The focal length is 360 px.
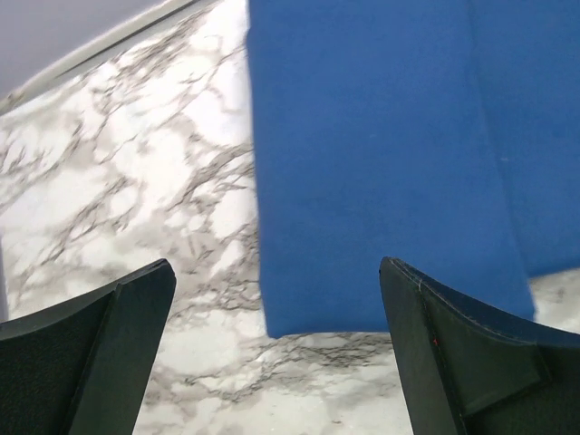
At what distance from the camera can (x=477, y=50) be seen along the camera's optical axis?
0.245m

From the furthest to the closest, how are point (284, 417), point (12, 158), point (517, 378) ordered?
point (12, 158)
point (284, 417)
point (517, 378)

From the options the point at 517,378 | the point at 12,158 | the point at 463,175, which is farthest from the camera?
the point at 12,158

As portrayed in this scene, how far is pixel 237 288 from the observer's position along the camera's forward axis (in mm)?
314

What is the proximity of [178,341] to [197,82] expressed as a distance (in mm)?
265

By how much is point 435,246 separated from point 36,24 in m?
0.490

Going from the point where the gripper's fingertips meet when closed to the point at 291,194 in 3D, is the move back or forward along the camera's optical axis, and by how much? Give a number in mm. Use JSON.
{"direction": "forward", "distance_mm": 106}

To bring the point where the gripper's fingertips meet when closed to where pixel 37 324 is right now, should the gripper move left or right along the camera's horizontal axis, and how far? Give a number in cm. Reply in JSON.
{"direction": "left", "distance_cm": 5.0}

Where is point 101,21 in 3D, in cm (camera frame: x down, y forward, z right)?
(-24.4, 42.6, -23.3)

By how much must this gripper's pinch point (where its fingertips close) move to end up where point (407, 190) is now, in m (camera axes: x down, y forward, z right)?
(-0.039, 0.079, 0.080)

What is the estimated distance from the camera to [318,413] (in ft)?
0.900

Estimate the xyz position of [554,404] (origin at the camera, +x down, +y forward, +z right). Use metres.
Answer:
(0.029, 0.056, 0.042)

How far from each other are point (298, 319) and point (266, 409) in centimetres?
9.8

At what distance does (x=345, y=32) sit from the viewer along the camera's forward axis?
0.263m

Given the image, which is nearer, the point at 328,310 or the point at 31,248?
the point at 328,310

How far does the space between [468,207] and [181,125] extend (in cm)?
28.7

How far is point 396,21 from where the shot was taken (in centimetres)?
25.3

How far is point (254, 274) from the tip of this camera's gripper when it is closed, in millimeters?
169

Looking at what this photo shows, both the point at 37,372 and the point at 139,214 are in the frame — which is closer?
the point at 37,372

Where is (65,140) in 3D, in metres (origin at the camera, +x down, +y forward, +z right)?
(-0.094, 0.404, -0.261)

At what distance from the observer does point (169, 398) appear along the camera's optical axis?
0.996 feet

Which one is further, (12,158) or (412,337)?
(12,158)

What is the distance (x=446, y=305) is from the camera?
9.1 centimetres

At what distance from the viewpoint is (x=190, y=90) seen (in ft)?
1.245

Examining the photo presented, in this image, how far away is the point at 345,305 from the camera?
22.7cm

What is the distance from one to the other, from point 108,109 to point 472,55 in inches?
14.55

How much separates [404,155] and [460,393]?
7.00 inches
